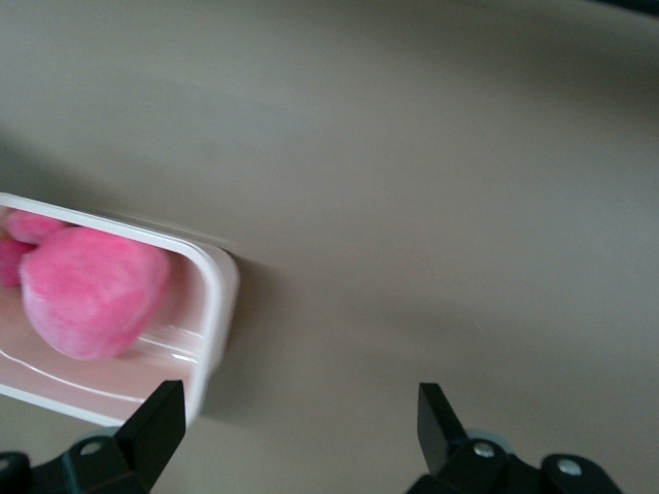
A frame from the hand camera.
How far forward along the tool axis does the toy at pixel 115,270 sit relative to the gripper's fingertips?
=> 30.9 cm
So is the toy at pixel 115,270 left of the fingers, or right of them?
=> left
